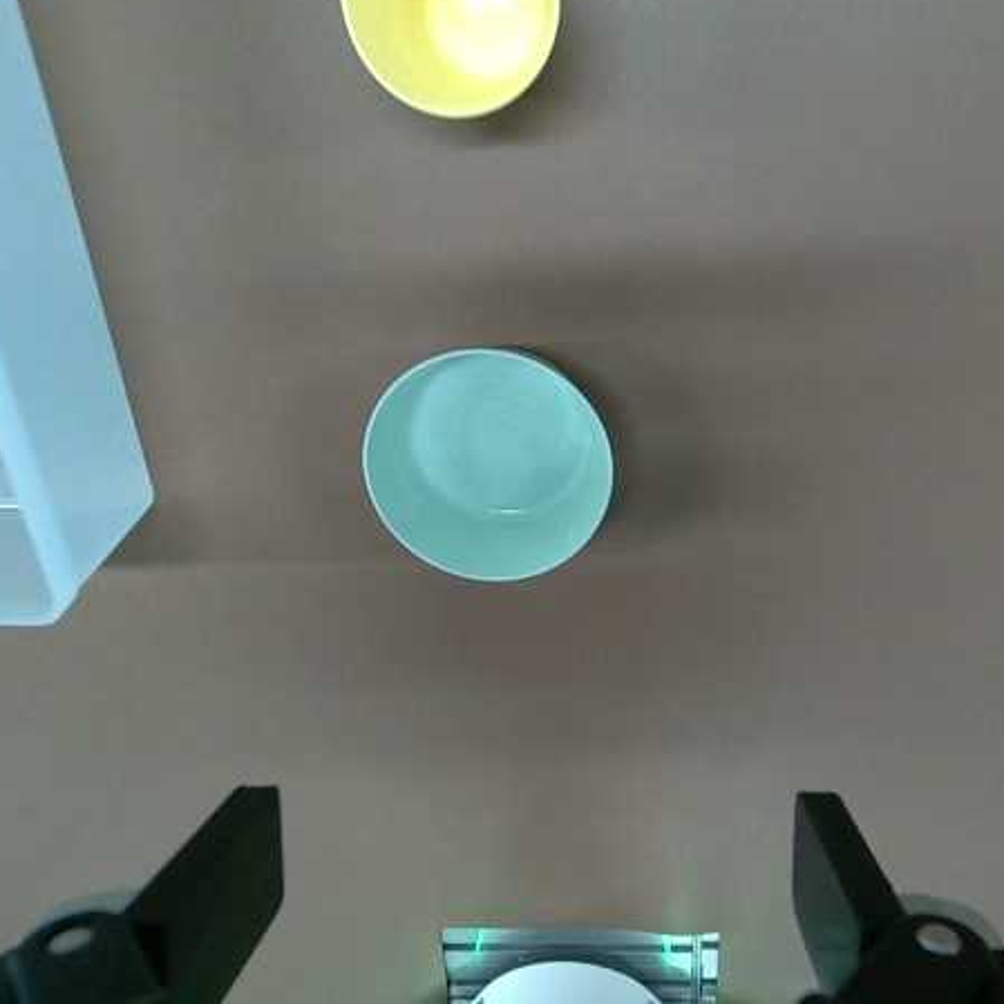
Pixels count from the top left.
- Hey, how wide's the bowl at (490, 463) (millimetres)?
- 127 millimetres
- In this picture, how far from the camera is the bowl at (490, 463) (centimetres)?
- 47.3 centimetres
